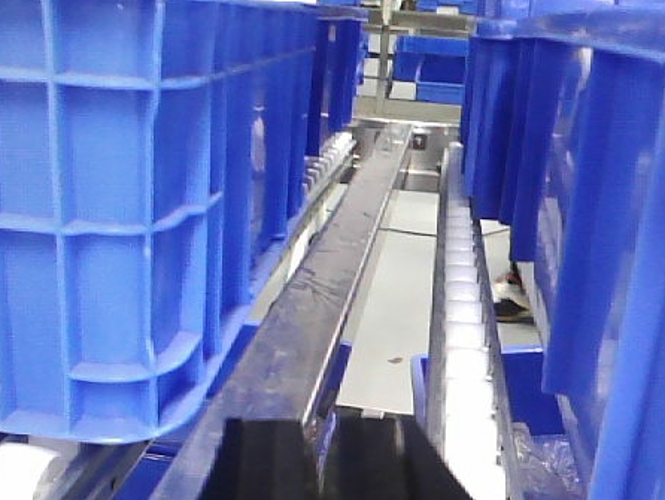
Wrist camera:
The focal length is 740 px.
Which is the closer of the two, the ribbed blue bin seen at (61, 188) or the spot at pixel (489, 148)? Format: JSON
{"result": "ribbed blue bin seen at (61, 188)"}

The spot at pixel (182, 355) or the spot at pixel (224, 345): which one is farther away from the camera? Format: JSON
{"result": "spot at pixel (224, 345)"}

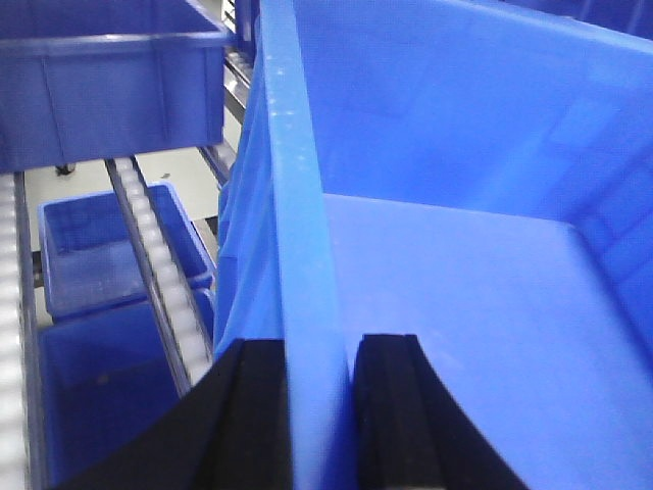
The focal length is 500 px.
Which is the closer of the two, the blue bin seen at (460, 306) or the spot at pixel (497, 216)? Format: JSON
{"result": "blue bin seen at (460, 306)"}

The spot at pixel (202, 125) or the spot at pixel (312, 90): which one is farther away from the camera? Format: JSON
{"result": "spot at pixel (202, 125)"}

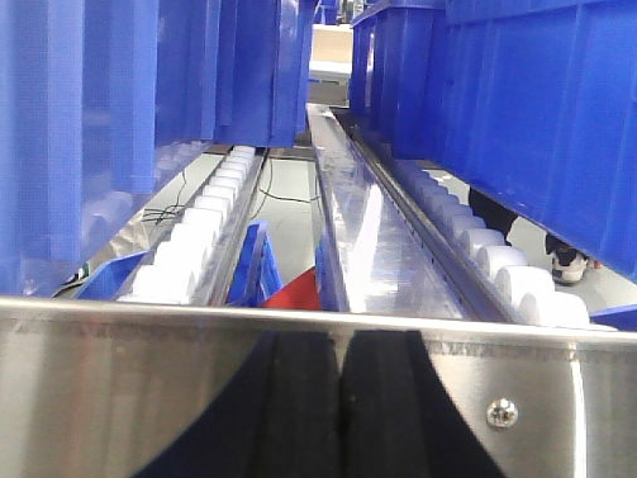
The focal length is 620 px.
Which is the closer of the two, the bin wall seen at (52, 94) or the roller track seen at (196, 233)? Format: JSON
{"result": "bin wall"}

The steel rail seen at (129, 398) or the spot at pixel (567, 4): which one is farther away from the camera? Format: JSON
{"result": "spot at pixel (567, 4)"}

